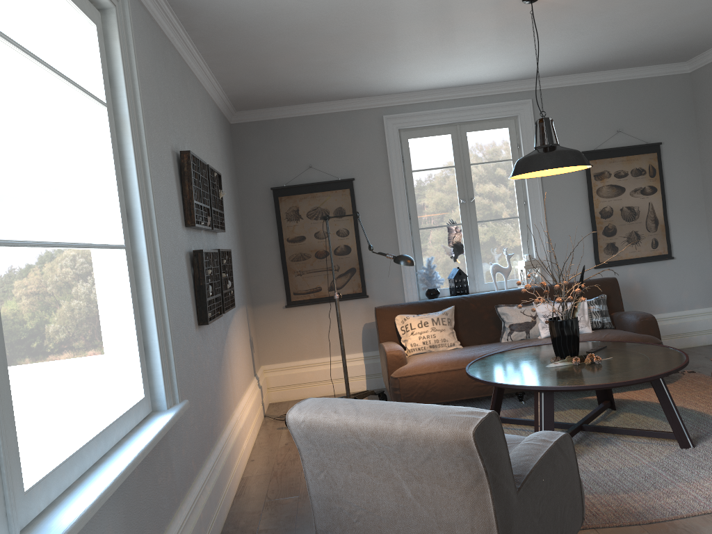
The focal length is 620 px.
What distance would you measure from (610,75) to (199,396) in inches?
194

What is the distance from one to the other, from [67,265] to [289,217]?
15872 millimetres

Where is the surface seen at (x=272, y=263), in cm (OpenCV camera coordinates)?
(-78, 1, 582)

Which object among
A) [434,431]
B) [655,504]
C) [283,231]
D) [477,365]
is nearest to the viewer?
[434,431]

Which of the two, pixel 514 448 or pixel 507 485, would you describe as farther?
pixel 514 448

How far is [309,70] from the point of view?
4.71 m

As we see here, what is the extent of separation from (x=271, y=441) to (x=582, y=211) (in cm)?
363

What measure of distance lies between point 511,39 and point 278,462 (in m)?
3.43

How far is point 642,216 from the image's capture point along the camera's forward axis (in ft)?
19.5

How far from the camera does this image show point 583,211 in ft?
19.6

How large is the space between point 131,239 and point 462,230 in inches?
155

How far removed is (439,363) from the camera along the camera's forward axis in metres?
4.62

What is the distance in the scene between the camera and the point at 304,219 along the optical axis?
5.79 m

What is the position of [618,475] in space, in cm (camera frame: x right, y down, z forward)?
(136, 110, 318)

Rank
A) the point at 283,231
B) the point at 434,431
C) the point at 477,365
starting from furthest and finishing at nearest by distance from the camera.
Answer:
the point at 283,231
the point at 477,365
the point at 434,431

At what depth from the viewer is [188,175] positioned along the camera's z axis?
3.35 m

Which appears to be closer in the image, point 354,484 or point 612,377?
point 354,484

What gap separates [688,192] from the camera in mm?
6010

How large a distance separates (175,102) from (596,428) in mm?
3156

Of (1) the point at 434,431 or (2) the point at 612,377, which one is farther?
(2) the point at 612,377

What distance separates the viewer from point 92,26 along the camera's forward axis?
240 centimetres

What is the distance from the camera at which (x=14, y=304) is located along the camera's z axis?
1919 centimetres

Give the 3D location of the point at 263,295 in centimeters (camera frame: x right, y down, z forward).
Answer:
(-88, 31, 582)
